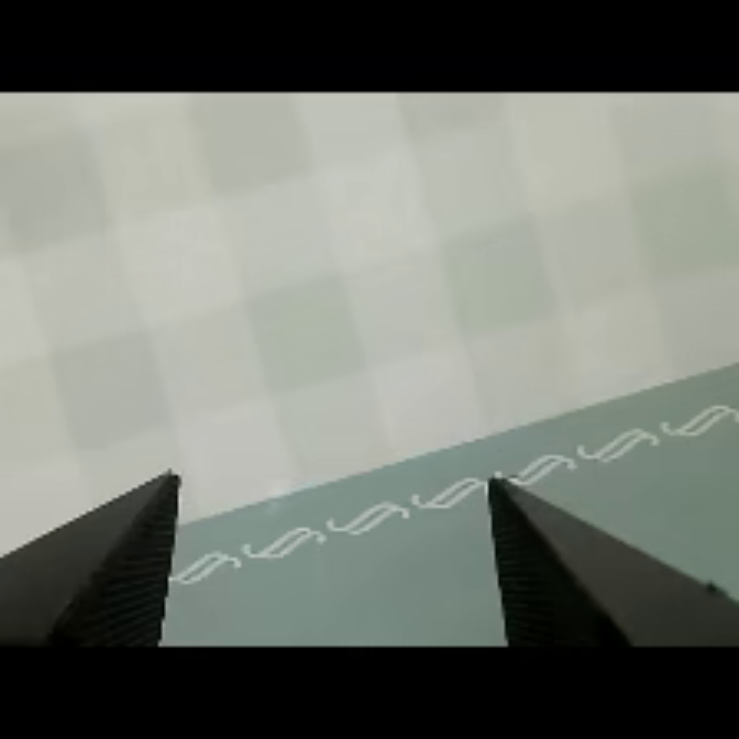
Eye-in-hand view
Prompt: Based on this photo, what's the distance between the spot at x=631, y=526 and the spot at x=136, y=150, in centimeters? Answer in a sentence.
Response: A straight line from the spot at x=631, y=526 to the spot at x=136, y=150 would be 24.3 cm long.

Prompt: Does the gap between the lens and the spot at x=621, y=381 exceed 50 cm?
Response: no

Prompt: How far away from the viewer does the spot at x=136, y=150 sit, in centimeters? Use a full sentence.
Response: The distance from the camera to the spot at x=136, y=150 comes out to 29.9 cm.

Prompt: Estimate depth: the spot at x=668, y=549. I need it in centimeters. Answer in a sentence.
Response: Measured from the camera, the spot at x=668, y=549 is 31.9 cm away.

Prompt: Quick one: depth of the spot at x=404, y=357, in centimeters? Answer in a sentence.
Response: The estimated depth of the spot at x=404, y=357 from the camera is 30.9 cm.

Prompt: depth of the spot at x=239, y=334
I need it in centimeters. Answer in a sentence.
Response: Measured from the camera, the spot at x=239, y=334 is 30.6 cm away.

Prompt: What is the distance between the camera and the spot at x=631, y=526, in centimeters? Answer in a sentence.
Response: The distance between the lens and the spot at x=631, y=526 is 31.8 cm.

